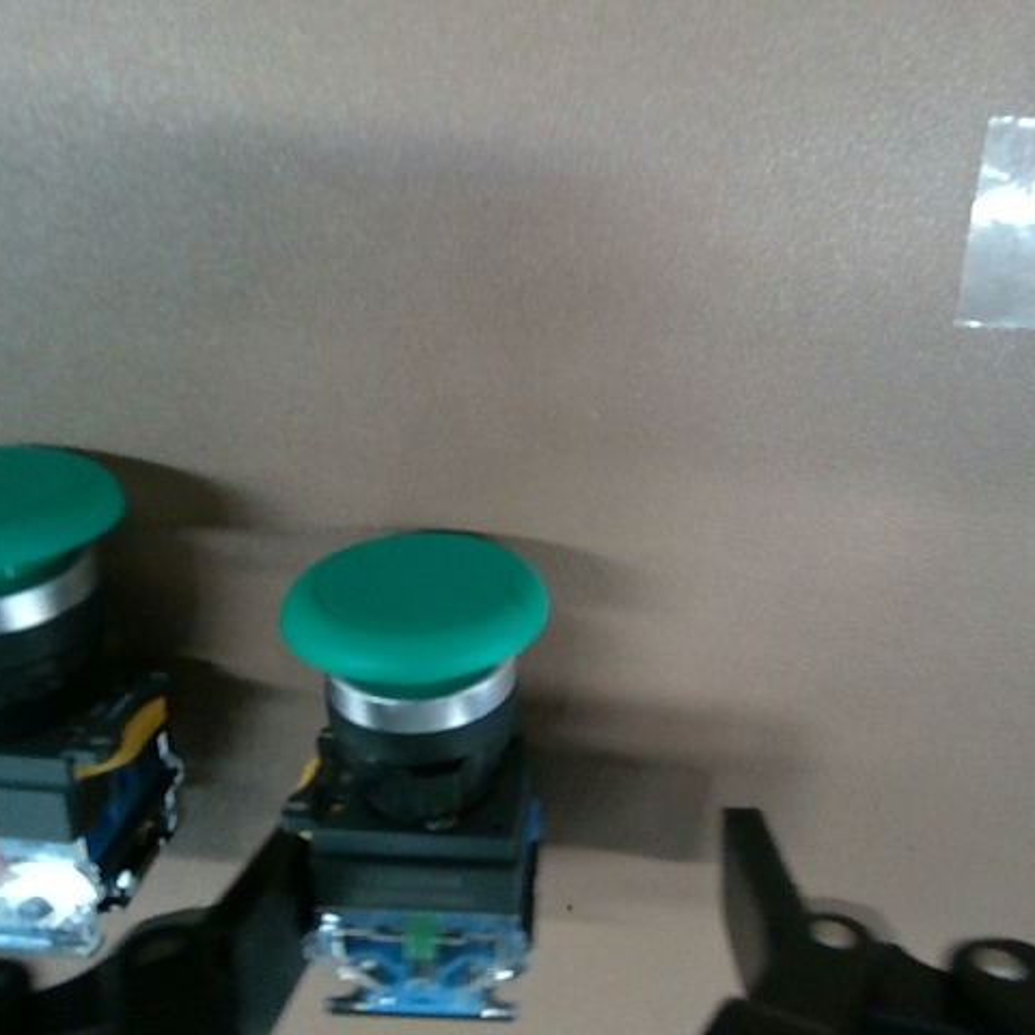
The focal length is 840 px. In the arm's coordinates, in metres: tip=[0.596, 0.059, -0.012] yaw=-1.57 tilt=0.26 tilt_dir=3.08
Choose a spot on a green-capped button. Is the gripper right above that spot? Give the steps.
Green-capped button: at (412, 613)
Going straight down, the gripper lands at: (527, 842)
Error right in the picture ≈ -0.012 m
Error up in the picture ≈ 0.062 m
Picture right, in the arm's axes = (cos(yaw), sin(yaw)) = (cos(-1.57), sin(-1.57)) = (0.001, -1.000)
Picture up, in the arm's axes = (-sin(yaw), cos(yaw)) = (1.000, 0.001)
Move = error right × picture right + error up × picture up = -0.012 × (0.001, -1.000) + 0.062 × (1.000, 0.001) = (0.062, 0.012) m
New position = tip + move = (0.596, 0.059) + (0.062, 0.012) = (0.658, 0.071) m
Distance to move = √(0.062² + 0.012²) = 0.063 m
Lined up (within 0.02 m)? 0.063 ≥ 0.02, so no
